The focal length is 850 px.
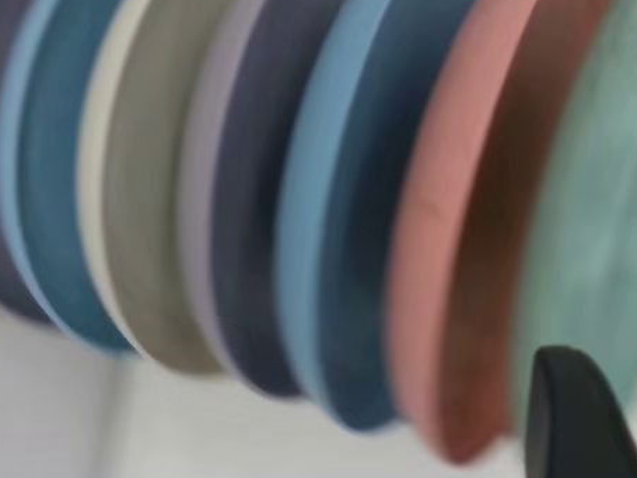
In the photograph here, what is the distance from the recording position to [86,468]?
52.9 centimetres

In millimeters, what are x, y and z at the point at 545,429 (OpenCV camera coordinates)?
(28, 24, 107)

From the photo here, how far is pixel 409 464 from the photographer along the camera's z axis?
0.441 metres

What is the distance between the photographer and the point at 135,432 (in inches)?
20.05

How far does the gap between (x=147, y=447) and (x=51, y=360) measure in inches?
3.26

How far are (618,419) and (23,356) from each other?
48.1cm

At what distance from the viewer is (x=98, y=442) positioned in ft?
1.714

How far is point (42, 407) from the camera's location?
53.4 centimetres

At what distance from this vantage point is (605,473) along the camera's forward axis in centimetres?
9.2

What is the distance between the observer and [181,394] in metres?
0.493

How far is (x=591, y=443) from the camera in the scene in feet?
0.318

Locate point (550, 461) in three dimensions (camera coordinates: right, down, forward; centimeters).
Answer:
(2.6, 2.5, 9.7)

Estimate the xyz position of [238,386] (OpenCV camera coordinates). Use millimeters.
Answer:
(-44, 81, 476)

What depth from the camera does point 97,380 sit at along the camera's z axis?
51.9cm
